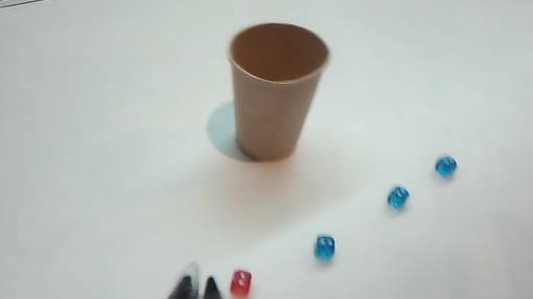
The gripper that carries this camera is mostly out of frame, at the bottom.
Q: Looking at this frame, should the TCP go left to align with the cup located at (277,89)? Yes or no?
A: no
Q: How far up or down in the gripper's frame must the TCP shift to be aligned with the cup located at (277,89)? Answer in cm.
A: down 6.1
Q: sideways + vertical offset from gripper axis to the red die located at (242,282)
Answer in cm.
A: right 0.8, down 15.3
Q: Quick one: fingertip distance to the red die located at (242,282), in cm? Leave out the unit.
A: 20.4
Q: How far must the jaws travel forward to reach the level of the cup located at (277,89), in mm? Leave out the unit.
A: 212
